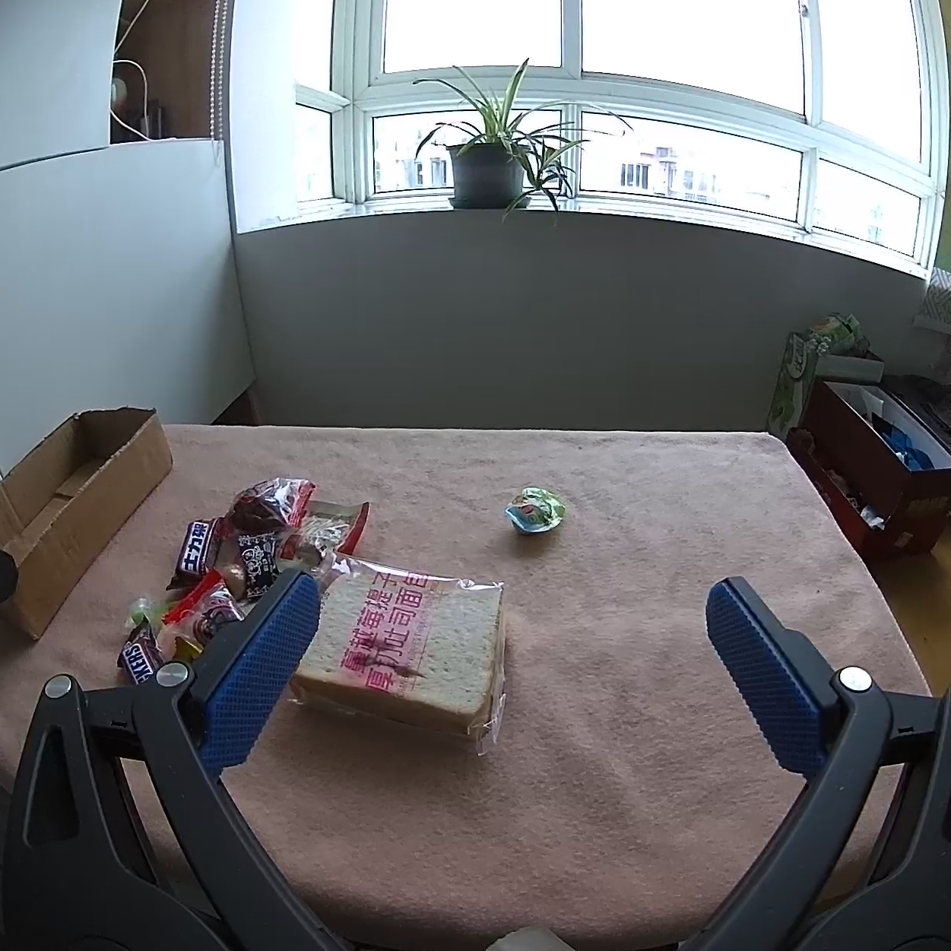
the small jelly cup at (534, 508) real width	3.7 cm
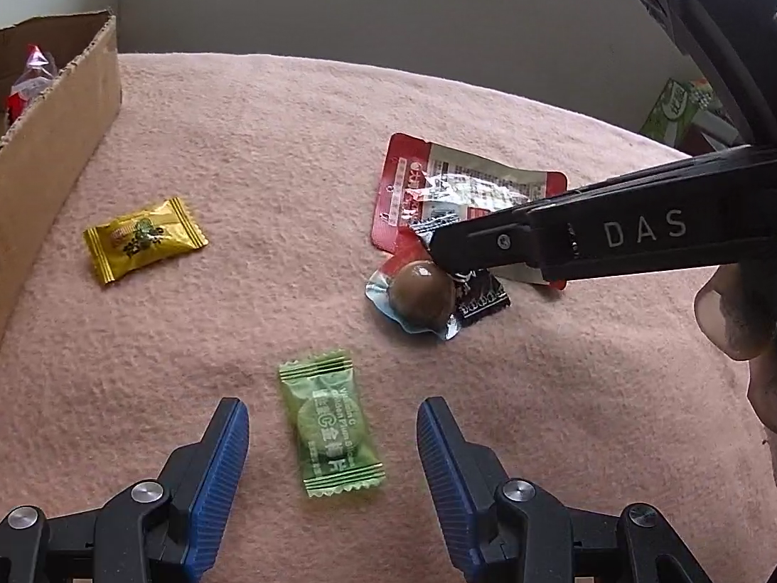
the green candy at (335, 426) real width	2.3 cm
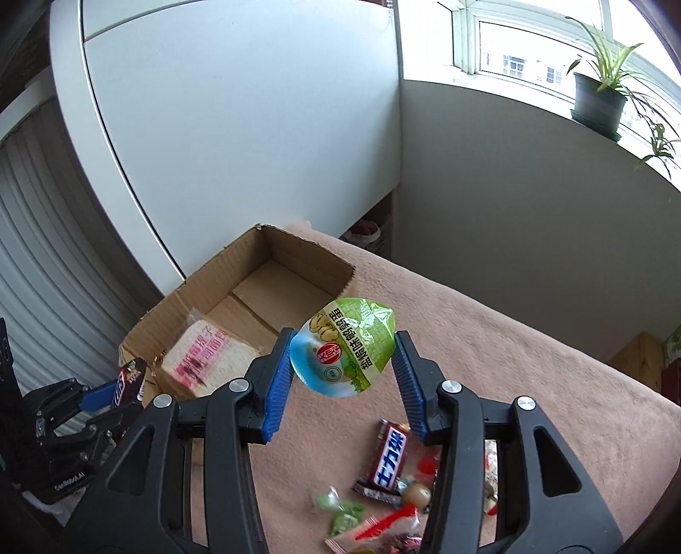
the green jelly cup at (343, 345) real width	3.9 cm
